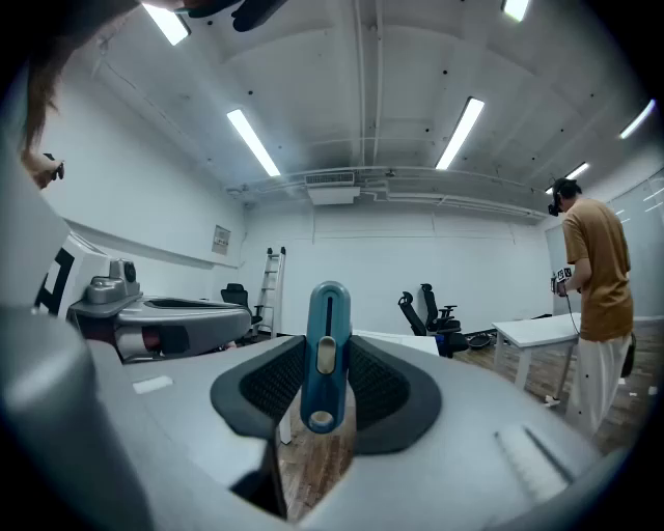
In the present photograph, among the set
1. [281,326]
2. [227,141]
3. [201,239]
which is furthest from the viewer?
[281,326]

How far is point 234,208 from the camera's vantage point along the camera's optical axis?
2713mm

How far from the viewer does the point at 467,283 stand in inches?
85.87

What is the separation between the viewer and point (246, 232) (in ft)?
10.02

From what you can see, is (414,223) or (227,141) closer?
(227,141)

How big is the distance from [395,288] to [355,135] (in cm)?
237.3

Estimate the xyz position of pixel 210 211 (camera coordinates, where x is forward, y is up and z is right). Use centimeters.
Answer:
(212.8, 81.2, -194.8)

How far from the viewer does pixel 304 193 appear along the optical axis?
9.354 feet

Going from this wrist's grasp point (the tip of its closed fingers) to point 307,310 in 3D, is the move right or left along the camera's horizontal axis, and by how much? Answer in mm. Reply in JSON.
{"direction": "left", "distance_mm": 368}

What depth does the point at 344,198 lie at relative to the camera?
2533mm

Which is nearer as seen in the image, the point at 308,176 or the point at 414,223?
the point at 308,176

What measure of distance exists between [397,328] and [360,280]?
98.8 cm

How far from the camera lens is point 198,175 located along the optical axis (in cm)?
179.5

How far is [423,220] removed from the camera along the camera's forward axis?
8.353ft

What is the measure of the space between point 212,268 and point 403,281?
3.21 metres

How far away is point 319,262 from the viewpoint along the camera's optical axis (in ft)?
8.88

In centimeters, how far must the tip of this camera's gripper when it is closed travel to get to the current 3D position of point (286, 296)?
271.8

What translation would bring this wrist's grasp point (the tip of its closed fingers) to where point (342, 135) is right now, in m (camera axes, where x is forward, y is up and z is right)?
(1.701, 1.773, 0.185)

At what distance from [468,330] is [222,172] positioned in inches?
196.70

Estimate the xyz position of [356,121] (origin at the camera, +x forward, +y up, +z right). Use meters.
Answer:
(1.596, 1.773, 0.337)

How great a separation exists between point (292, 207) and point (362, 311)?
235.0 centimetres

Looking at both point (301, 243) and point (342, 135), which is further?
point (301, 243)

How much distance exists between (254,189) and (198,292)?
1.99 meters

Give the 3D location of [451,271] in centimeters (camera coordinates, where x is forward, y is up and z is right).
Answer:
(228.2, -17.6, 208.0)

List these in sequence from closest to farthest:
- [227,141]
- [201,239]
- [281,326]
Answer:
[227,141], [201,239], [281,326]

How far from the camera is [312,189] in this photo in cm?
230.7

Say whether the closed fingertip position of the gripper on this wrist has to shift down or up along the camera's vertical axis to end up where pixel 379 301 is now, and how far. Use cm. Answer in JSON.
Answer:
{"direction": "down", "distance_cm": 59.8}
